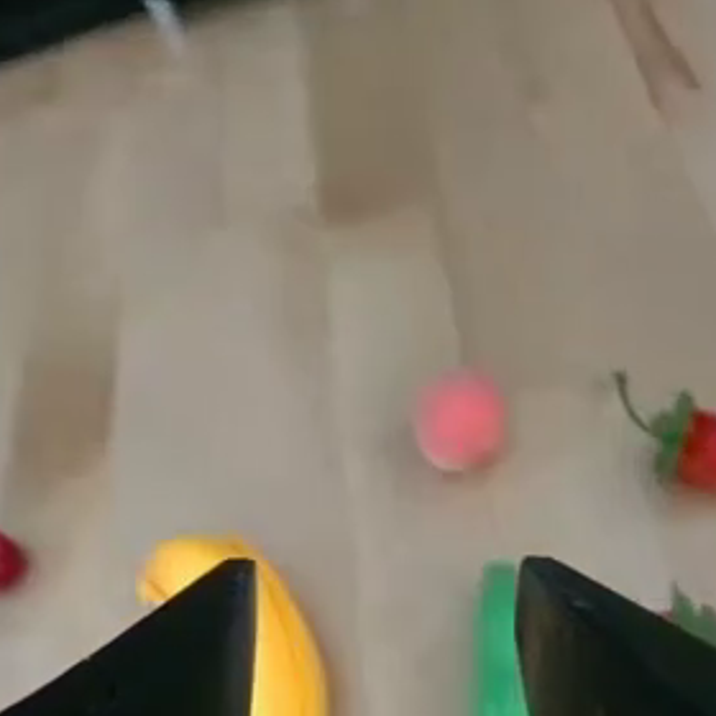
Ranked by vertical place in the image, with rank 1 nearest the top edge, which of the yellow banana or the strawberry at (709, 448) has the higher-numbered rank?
the yellow banana

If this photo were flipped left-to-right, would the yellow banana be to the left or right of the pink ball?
right

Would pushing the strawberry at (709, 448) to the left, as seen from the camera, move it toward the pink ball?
yes

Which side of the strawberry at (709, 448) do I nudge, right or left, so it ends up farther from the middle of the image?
left

